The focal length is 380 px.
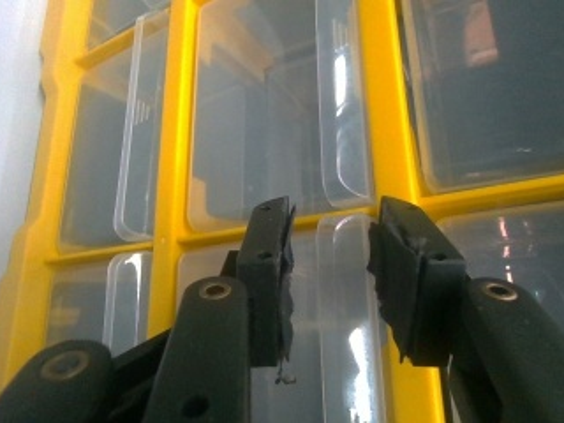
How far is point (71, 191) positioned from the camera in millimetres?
213

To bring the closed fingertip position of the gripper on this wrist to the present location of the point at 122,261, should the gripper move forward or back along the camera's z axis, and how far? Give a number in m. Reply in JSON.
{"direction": "forward", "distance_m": 0.047}

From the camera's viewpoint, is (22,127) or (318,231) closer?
(318,231)

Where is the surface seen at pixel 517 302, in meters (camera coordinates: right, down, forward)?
(0.039, 0.015, 0.062)

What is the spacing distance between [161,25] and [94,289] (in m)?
0.133

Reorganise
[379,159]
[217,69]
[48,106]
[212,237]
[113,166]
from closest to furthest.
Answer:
1. [379,159]
2. [212,237]
3. [217,69]
4. [113,166]
5. [48,106]

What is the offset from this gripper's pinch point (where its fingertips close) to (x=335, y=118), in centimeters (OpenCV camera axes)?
(0.5, -3.7, 1.4)

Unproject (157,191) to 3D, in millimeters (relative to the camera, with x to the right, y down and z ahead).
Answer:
(-53, -9, 164)

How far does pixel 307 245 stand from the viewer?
11.0 cm

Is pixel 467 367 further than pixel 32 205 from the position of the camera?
No

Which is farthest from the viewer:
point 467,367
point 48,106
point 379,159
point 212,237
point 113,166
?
point 48,106

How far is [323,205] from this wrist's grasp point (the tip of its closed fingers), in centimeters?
0.9

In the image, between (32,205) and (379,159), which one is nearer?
(379,159)

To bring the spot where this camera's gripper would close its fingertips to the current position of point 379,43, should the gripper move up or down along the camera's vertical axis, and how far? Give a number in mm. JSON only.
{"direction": "up", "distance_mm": 63}

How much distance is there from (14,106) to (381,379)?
24.7 centimetres

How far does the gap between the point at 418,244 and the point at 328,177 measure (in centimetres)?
5.2

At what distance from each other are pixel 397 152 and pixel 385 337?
5.6 centimetres

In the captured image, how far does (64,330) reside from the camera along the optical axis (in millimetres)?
191

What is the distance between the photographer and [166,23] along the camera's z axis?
0.191 metres

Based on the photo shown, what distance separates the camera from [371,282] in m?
0.093

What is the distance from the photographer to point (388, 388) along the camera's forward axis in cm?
8.7

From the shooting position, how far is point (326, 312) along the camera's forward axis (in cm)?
9.2

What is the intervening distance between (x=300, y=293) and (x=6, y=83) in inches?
8.80

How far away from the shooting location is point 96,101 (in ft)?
0.728

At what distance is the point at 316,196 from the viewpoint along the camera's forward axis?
0.377ft

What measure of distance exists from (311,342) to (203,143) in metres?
0.103

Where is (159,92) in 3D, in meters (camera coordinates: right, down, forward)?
(-0.057, -0.056, 0.180)
